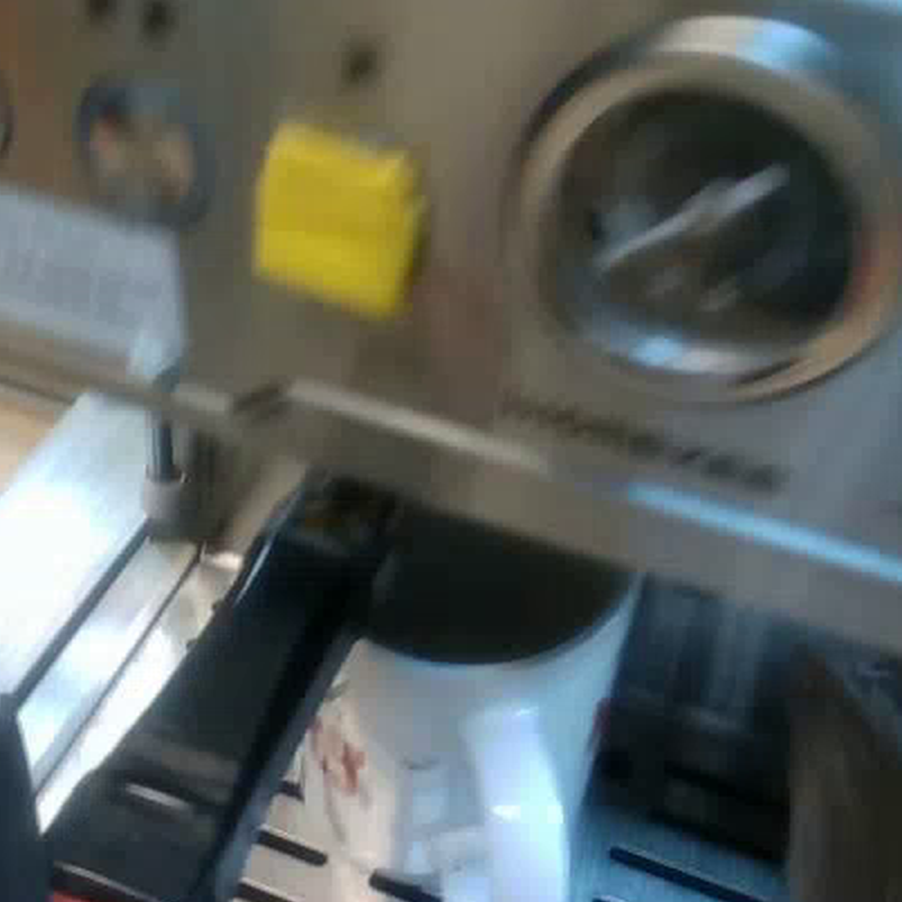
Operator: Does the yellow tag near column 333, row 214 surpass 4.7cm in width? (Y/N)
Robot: N
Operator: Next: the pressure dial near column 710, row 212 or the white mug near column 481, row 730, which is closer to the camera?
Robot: pressure dial
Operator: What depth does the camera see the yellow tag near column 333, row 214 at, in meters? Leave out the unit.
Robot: 0.165
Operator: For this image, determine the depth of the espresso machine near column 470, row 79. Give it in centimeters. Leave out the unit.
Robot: 15.0
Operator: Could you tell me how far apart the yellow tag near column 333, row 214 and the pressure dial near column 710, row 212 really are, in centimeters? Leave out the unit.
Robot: 4.5
